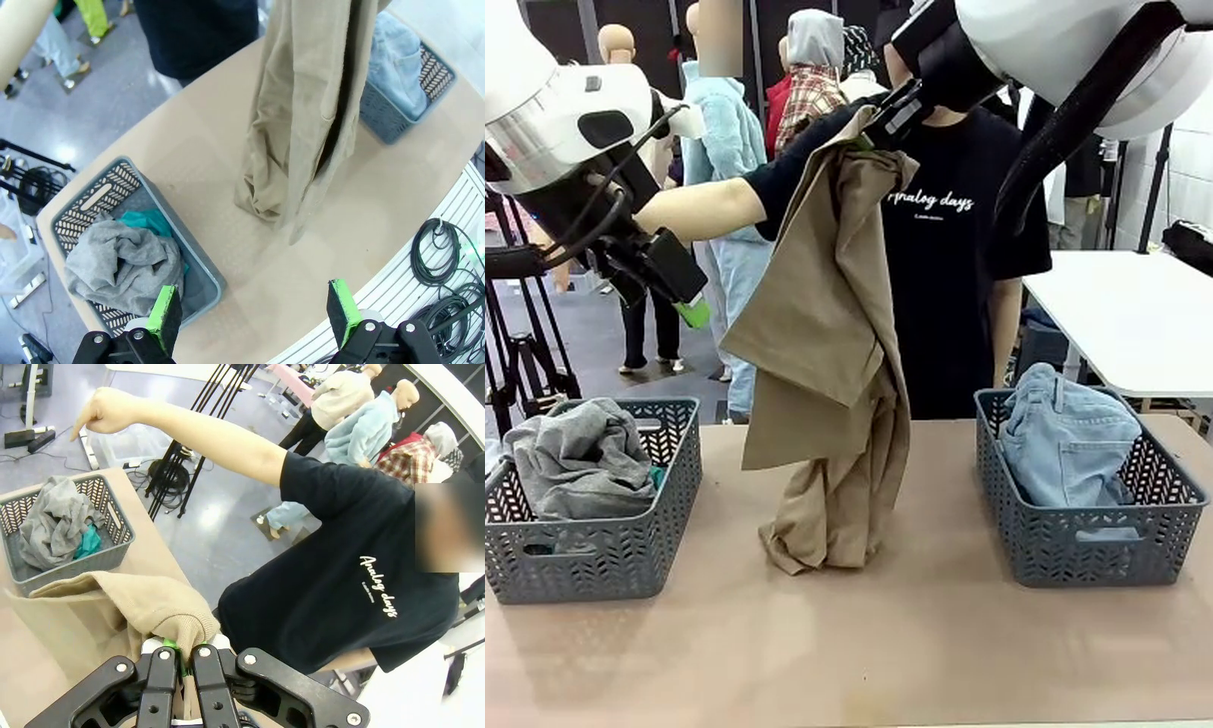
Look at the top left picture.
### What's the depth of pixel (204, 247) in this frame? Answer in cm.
It's roughly 52.3 centimetres from the lens.

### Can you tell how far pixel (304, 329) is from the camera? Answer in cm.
Looks like 47.5 centimetres.

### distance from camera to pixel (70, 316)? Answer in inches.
That's 50.9 inches.

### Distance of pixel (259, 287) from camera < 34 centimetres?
No

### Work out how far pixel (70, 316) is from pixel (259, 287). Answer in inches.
They're about 56.9 inches apart.

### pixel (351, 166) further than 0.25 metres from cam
Yes

